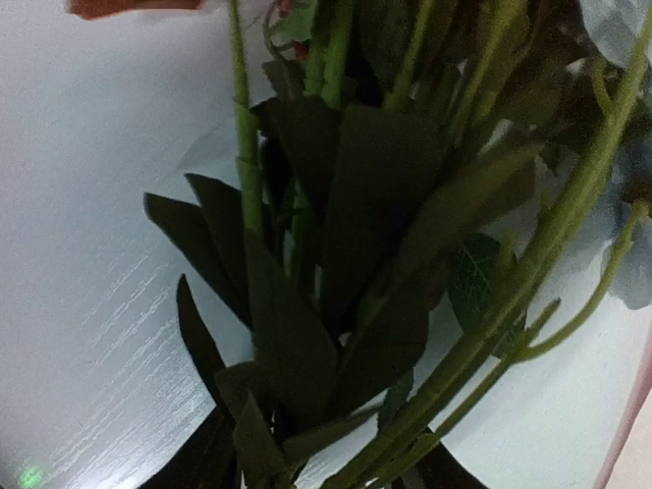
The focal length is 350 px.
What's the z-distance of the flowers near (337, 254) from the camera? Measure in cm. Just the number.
6.1
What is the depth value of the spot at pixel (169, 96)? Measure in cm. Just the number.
8.4
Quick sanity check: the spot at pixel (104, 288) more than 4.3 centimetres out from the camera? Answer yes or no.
Yes.
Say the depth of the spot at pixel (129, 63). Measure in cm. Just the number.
8.2
